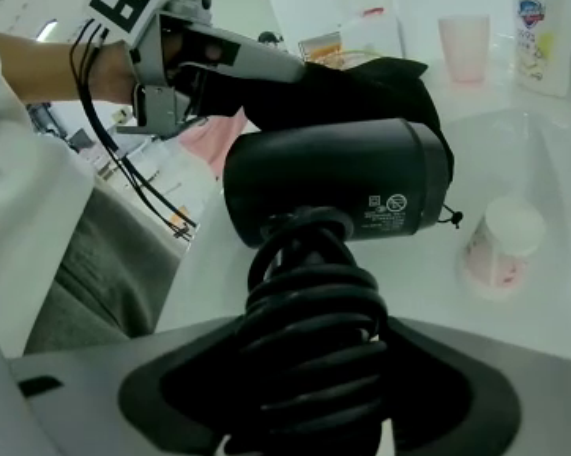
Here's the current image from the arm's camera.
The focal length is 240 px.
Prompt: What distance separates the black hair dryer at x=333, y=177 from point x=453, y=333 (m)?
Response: approximately 0.087 metres

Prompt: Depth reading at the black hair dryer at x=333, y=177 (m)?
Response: approximately 0.115 metres

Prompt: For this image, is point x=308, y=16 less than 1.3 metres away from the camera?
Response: no

